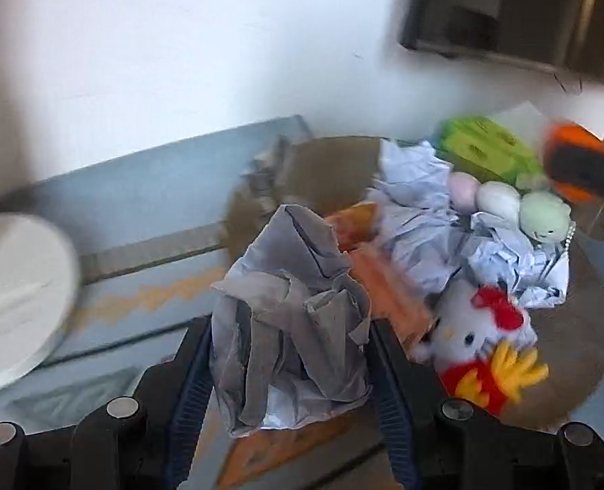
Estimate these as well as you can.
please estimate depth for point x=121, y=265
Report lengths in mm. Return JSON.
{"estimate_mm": 277}
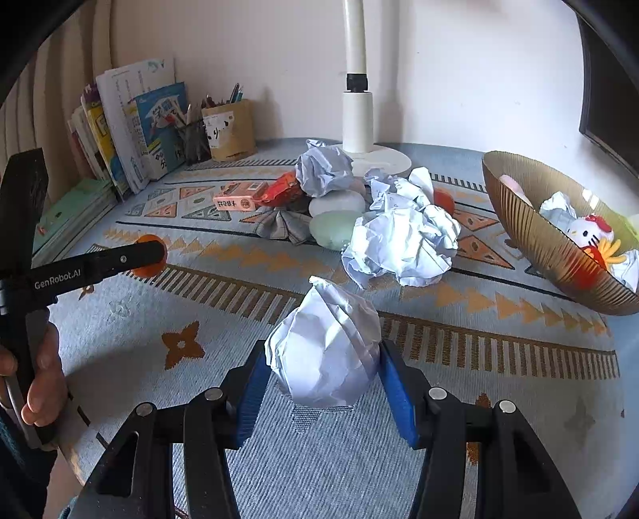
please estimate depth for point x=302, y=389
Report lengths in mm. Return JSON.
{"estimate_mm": 89}
